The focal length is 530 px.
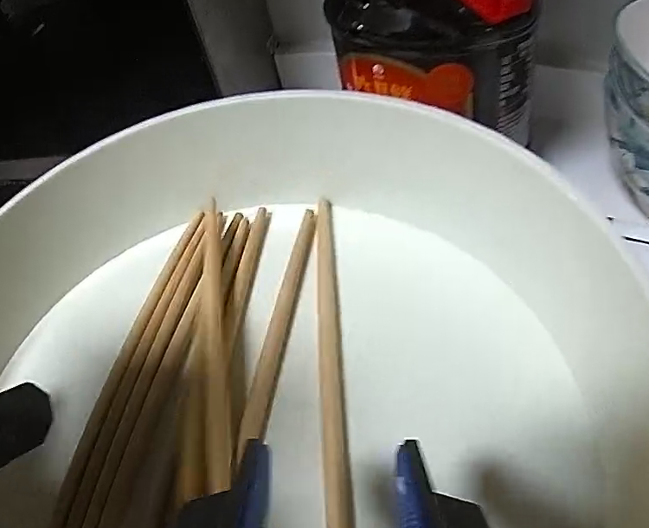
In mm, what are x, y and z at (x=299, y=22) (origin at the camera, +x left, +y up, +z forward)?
(16, 161, 330)

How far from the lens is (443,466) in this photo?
16.2 cm

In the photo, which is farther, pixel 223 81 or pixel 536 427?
pixel 223 81

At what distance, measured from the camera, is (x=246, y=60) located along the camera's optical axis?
312mm

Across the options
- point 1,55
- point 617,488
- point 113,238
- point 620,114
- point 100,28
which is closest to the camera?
point 617,488

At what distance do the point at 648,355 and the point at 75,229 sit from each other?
23.6cm

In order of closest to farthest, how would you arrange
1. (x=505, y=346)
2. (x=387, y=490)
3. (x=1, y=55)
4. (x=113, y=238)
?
1. (x=387, y=490)
2. (x=505, y=346)
3. (x=113, y=238)
4. (x=1, y=55)

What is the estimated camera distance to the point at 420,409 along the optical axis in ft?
0.58

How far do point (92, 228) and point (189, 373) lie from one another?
92 millimetres

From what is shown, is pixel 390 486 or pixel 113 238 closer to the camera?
pixel 390 486

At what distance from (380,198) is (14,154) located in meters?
0.34

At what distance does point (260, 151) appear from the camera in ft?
0.76

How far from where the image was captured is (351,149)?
217 millimetres

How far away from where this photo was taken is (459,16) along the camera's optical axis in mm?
196

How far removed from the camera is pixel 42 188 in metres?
0.22

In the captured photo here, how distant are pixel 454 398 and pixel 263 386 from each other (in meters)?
0.07

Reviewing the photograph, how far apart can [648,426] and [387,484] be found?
3.34 inches

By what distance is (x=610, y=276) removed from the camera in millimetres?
139

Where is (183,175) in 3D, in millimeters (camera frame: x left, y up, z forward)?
(65, 42, 239)

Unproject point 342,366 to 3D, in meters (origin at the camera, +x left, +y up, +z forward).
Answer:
(-0.007, -0.037, 0.193)

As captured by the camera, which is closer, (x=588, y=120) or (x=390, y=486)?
(x=390, y=486)

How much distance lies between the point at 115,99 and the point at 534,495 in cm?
31.4

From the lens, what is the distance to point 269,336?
0.20 meters
